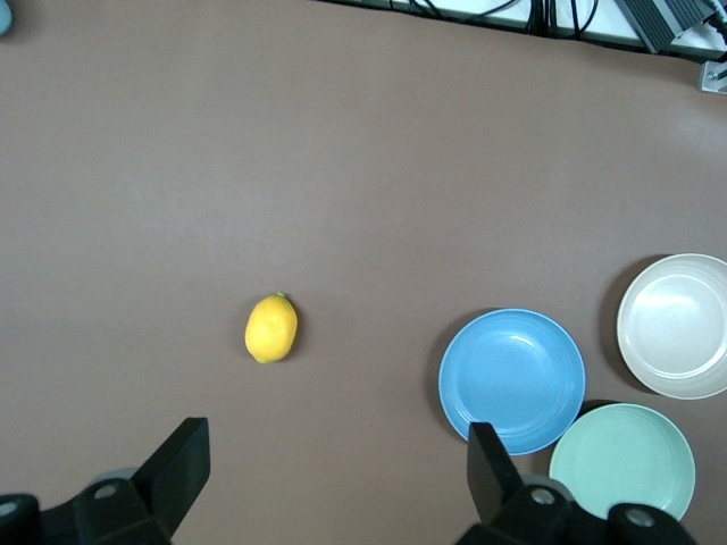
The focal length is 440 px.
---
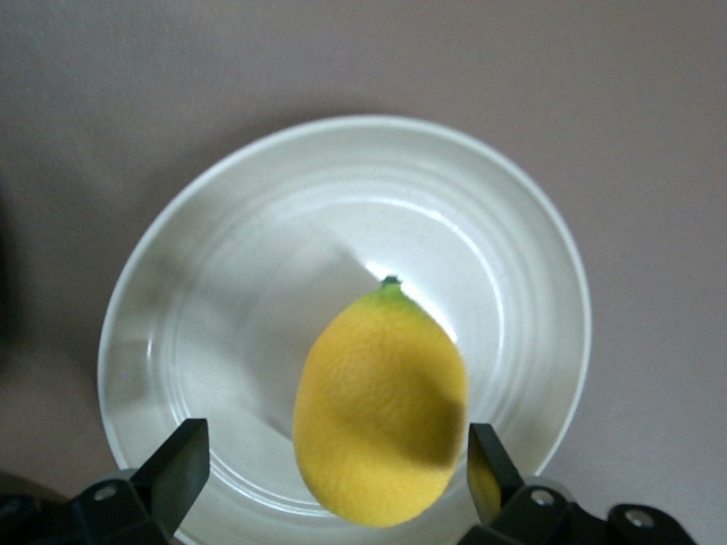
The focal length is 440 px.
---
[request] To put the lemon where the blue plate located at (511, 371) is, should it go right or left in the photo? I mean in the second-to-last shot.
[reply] right
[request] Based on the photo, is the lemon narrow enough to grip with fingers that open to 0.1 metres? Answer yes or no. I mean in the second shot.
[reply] yes
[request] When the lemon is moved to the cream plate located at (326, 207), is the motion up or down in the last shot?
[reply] up
